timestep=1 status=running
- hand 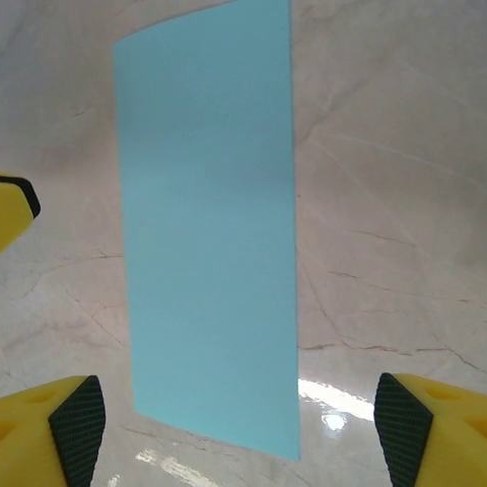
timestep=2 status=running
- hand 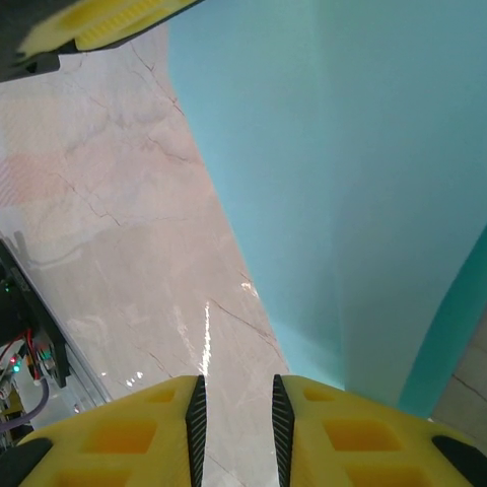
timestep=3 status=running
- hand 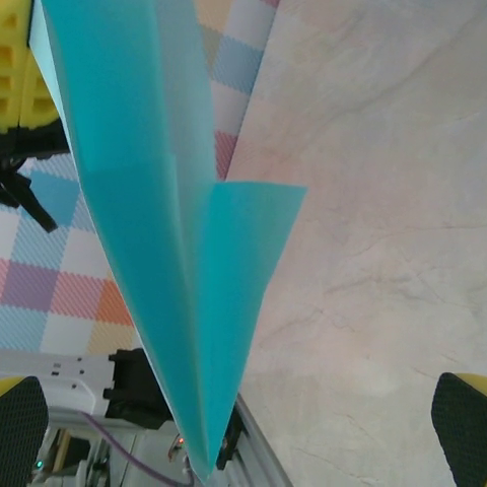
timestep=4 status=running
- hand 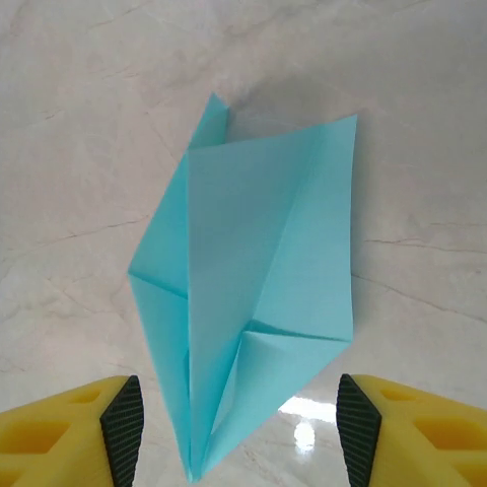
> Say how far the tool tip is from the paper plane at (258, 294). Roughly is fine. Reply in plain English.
Around 11 cm, I'd say.
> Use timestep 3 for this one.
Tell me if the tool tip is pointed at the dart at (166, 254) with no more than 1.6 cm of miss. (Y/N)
N
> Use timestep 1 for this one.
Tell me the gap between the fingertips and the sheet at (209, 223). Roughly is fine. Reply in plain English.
Something like 10 cm.
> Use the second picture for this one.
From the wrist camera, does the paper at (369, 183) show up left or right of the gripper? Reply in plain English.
The answer is right.
